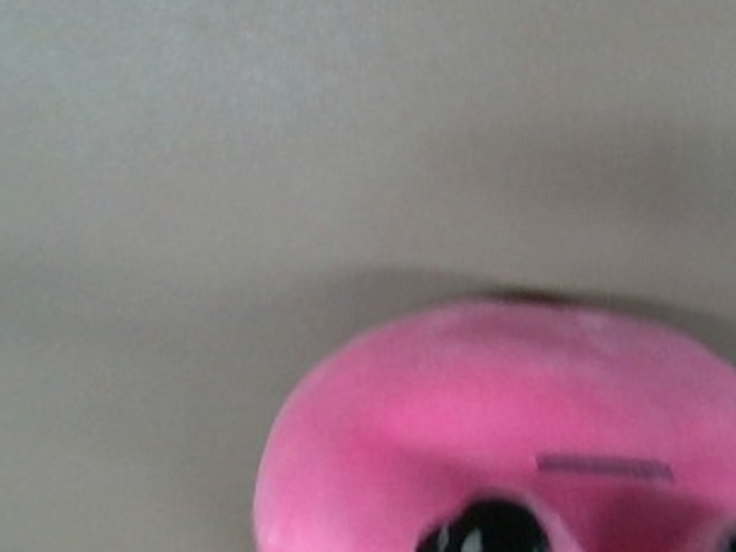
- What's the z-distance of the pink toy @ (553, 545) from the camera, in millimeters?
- Roughly 203 mm.
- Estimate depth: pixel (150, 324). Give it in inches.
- Roughly 14.7 in from the viewpoint.
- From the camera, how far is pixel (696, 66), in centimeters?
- I'd estimate 33.4 cm.
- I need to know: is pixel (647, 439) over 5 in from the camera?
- Yes.
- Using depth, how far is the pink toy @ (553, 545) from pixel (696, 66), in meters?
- Around 0.206 m, point to point.
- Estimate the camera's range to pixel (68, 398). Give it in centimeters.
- Roughly 38.4 cm.
